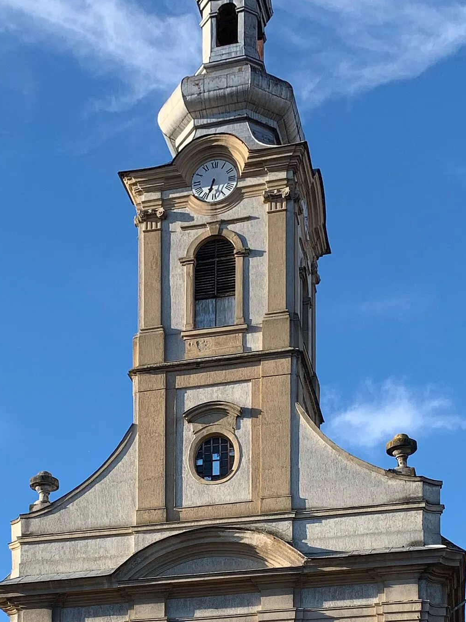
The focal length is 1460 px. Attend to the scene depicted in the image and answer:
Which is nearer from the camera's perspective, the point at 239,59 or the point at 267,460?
the point at 267,460

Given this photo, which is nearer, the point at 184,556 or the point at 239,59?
the point at 184,556

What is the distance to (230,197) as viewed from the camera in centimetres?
5168

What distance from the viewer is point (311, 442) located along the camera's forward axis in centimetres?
4758

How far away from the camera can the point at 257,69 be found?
5605cm

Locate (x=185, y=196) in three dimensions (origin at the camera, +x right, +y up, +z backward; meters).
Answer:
(-1.68, 4.05, -52.20)

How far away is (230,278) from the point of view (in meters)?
50.7

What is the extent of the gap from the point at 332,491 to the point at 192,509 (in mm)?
4715

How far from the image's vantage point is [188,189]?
172ft

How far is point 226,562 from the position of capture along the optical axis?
46.7 m

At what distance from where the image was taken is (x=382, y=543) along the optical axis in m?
45.4

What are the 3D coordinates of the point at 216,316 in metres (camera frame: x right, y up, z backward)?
(-0.57, -0.20, -50.53)

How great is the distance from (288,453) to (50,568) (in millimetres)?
8935

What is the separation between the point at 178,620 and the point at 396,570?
7.28 meters

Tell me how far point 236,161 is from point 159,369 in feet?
26.4

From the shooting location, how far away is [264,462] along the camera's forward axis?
156 feet

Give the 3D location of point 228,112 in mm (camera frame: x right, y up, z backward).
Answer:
(-167, 7366, -54973)

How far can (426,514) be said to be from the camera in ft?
149

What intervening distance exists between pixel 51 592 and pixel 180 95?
775 inches

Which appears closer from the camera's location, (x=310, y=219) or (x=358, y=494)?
(x=358, y=494)

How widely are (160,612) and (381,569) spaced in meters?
7.36
